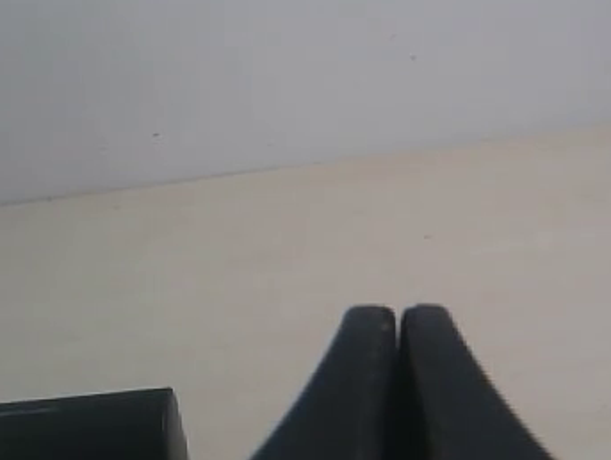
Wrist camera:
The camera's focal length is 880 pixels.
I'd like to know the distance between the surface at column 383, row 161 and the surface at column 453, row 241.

5.2 inches.

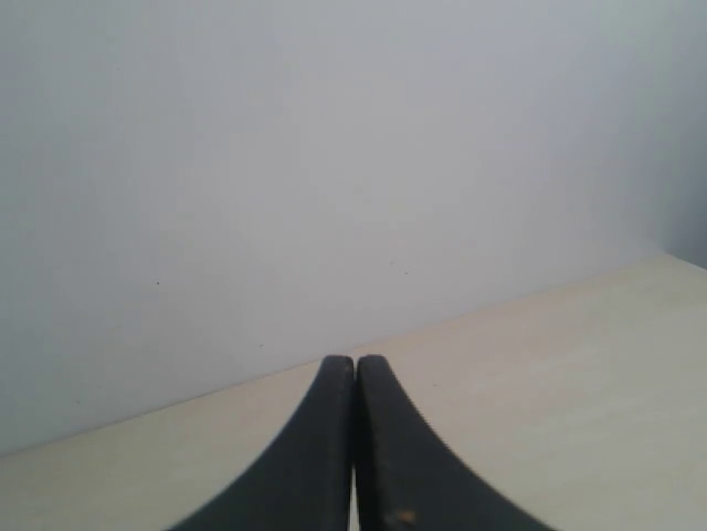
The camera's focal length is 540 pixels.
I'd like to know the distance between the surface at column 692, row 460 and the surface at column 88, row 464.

23.5 inches.

